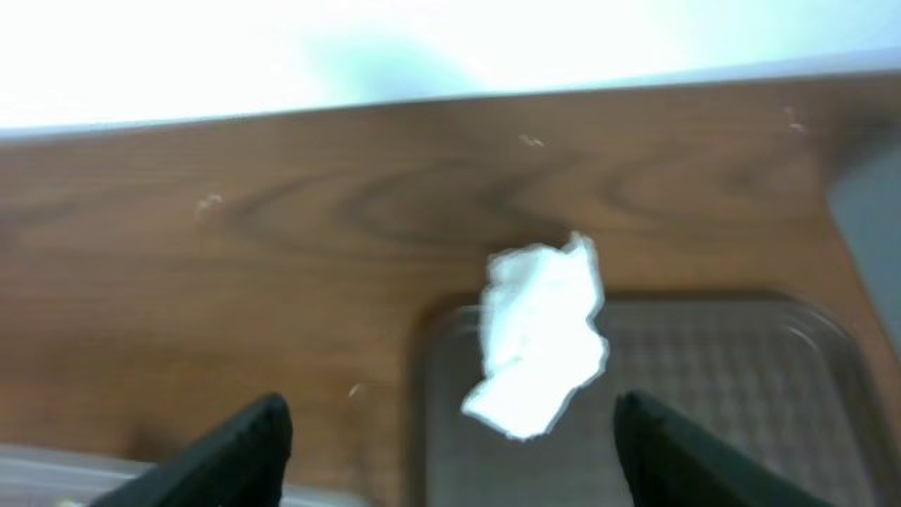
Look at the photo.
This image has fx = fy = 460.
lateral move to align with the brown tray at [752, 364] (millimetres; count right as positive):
+203
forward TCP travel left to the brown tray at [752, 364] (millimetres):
173
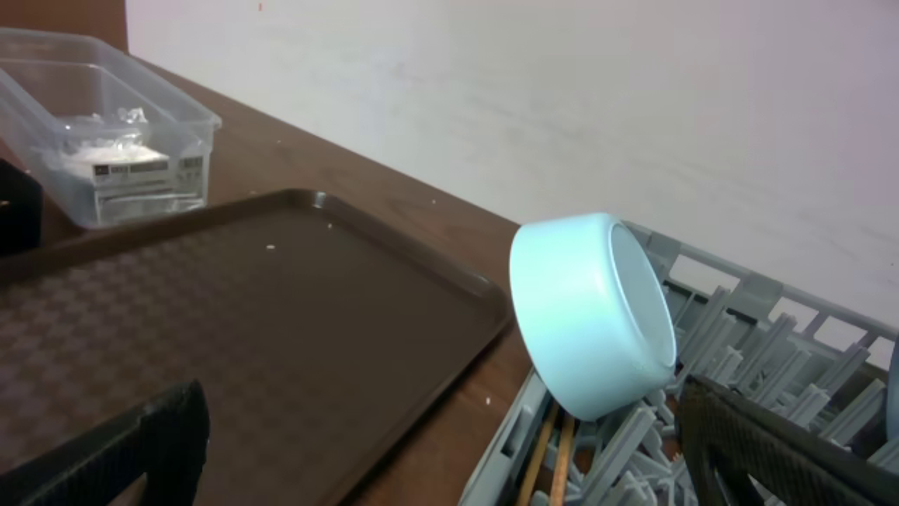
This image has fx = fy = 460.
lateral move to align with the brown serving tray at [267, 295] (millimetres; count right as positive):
-150
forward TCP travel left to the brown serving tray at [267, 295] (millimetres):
257
